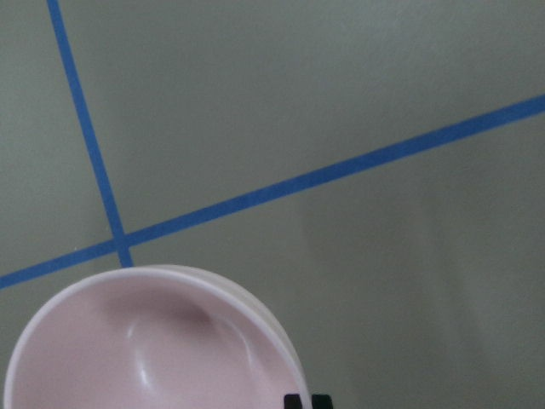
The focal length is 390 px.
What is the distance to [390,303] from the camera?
24.5cm

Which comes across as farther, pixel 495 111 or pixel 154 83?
pixel 154 83

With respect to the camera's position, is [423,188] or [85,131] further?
[85,131]

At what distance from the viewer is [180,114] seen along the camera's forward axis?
277 millimetres

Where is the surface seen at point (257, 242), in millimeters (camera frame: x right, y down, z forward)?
(-10, 26, 264)

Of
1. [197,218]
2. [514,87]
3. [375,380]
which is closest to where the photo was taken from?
[514,87]

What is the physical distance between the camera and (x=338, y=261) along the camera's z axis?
0.251 m

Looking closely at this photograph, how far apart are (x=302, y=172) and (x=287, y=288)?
0.077m

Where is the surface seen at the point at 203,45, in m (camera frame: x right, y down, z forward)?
(-0.048, -0.109, 0.272)

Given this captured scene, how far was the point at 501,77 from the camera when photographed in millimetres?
226

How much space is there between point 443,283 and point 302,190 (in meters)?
0.103

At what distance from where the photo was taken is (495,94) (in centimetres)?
22.8

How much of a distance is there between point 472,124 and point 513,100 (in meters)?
0.026

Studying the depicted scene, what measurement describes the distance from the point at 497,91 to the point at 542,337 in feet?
0.473

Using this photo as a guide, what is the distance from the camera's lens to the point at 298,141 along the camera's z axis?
25.7cm

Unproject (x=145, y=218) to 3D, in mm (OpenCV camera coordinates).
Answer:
(-92, 11, 285)

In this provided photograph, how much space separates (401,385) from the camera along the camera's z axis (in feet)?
0.799

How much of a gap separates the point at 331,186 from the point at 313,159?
0.068 ft

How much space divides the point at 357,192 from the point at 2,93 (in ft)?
0.957

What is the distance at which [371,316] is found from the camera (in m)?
0.247

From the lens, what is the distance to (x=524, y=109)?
0.224 m

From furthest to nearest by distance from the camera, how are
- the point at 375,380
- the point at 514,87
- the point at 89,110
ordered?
the point at 89,110 → the point at 375,380 → the point at 514,87

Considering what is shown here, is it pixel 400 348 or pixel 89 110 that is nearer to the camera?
pixel 400 348
